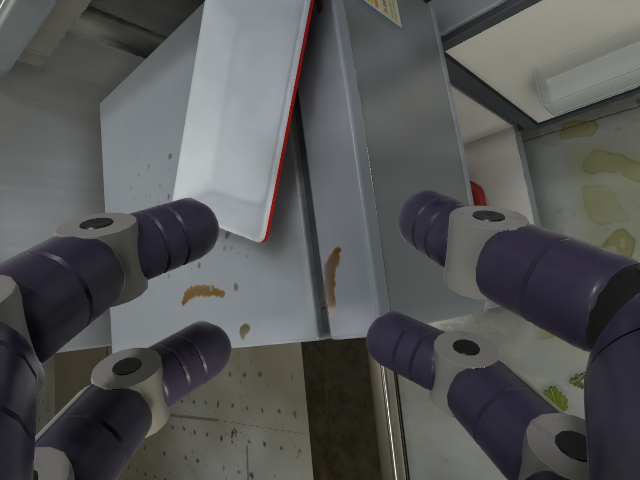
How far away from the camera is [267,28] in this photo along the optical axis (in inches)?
14.66

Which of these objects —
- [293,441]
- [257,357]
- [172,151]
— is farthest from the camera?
[257,357]

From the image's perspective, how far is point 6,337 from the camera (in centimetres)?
9.6

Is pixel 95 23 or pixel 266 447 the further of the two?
pixel 266 447

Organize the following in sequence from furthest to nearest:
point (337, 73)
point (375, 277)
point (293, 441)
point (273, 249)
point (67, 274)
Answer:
point (293, 441) > point (273, 249) > point (337, 73) > point (375, 277) > point (67, 274)

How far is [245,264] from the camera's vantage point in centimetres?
39.3

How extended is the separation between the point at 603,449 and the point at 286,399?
1284 millimetres

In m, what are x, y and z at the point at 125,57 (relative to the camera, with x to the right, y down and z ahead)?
(-0.302, -0.284, 0.700)

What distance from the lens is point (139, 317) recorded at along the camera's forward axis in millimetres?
518

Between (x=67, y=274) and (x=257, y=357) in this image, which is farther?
(x=257, y=357)

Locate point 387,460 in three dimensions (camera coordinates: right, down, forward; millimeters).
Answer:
(155, 507, 1036)

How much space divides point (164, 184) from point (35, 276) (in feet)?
1.286

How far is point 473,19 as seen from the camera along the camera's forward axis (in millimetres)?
486

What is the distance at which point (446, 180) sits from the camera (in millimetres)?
422

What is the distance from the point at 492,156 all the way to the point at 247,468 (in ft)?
3.760

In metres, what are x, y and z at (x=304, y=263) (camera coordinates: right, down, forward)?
(-0.012, 0.018, 0.346)

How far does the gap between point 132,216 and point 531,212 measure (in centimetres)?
78.6

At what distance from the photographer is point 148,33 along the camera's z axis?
0.601 meters

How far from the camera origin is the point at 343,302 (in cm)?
32.0

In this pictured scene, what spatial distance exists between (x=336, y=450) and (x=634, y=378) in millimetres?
1188

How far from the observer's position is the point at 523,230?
0.456ft

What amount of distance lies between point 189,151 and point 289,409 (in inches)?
40.13

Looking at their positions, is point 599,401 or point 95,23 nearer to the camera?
point 599,401
